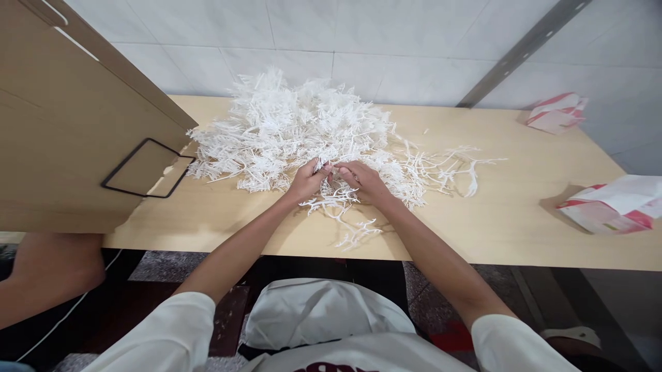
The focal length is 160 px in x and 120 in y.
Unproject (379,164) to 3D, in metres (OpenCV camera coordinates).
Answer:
(0.129, -0.068, 0.381)

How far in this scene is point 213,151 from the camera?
35.8 centimetres

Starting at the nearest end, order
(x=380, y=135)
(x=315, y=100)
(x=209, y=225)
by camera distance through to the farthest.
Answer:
(x=209, y=225), (x=315, y=100), (x=380, y=135)

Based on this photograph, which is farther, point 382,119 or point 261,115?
point 382,119

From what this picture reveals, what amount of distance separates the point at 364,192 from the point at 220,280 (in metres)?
0.302

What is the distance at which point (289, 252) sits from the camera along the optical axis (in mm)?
317

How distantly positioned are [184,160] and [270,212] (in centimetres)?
33.0

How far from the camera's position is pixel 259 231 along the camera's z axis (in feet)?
0.949

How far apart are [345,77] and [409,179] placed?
1.459 feet

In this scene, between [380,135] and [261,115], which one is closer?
[261,115]

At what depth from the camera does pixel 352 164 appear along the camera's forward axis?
0.319 m

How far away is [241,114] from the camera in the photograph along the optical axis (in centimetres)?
35.3

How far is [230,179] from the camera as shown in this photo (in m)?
0.394

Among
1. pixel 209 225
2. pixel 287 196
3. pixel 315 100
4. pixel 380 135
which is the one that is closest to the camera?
pixel 287 196

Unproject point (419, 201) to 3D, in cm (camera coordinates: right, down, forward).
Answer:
(21.7, 4.5, 37.2)

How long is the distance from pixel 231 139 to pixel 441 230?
0.505 metres

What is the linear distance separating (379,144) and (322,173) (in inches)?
8.55

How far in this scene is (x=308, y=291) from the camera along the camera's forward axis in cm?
36.9

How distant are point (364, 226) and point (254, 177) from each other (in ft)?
0.862

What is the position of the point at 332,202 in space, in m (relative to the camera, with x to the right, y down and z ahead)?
(0.017, 0.044, 0.333)

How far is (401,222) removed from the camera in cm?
30.6

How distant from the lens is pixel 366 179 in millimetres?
310
